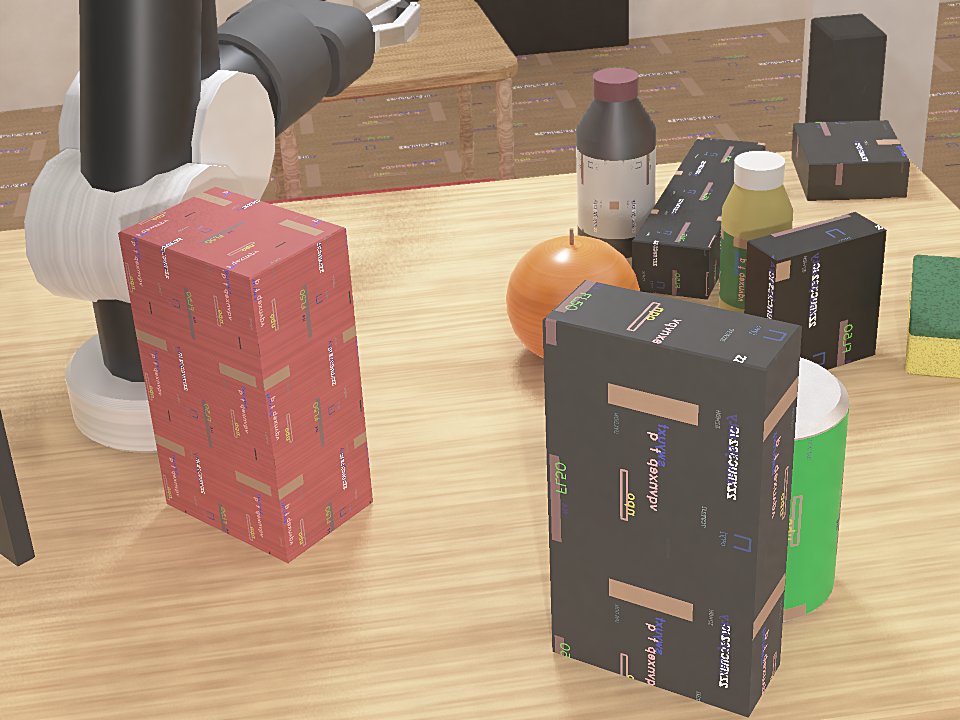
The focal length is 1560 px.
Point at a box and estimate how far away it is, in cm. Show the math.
Pixel: (251, 367)
Edges: (224, 190), (291, 560)
Apparent span = √((291 − 224)² + (560 − 190)²) = 376 px
Actual span ≈ 19.0 cm
Distance = focal length × actual span / apparent span = 1560 × 19.0 / 376 = 78.8 cm
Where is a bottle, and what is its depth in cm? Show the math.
Pixel: (615, 161)
Edges: (576, 163), (655, 163)
Apparent span = 655 − 576 = 79 px
Actual span ≈ 5.3 cm
Distance = focal length × actual span / apparent span = 1560 × 5.3 / 79 = 104.7 cm
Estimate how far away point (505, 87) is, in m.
2.694
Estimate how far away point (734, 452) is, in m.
0.617
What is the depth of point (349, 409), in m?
0.795
